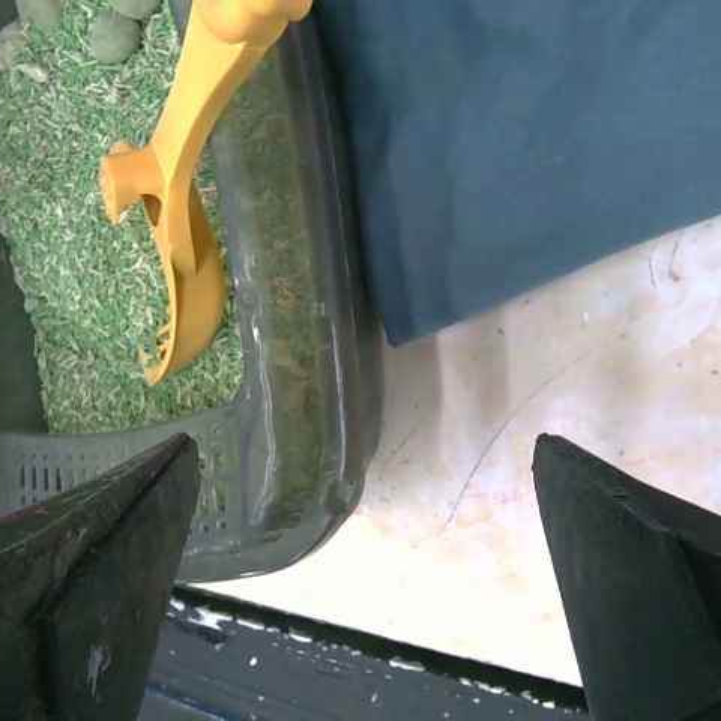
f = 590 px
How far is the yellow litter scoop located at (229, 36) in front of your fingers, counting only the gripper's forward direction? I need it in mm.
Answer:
99
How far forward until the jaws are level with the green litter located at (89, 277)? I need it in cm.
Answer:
17.2
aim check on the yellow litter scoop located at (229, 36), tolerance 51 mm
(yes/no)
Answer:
no
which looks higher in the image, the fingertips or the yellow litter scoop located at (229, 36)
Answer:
the yellow litter scoop located at (229, 36)
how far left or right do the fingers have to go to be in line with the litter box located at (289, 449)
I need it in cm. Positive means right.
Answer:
-3.0
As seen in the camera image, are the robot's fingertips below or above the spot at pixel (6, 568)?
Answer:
above
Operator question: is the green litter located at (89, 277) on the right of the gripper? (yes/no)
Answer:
no
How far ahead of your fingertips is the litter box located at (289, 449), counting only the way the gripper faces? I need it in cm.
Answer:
3.3
